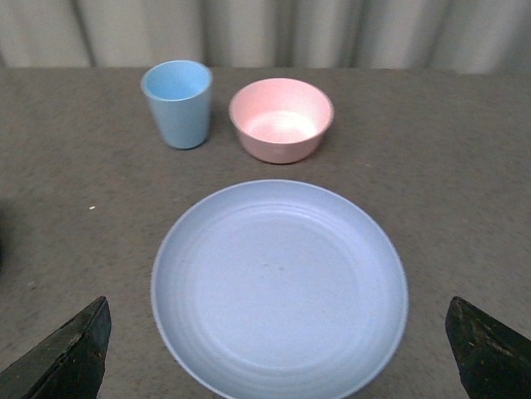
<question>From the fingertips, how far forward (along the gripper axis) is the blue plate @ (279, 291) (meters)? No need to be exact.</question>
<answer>0.22 meters</answer>
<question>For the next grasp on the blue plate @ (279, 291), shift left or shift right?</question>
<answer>Right</answer>
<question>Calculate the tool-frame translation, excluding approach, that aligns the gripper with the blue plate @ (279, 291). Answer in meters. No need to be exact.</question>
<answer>0.03 meters to the right, then 0.18 meters down</answer>
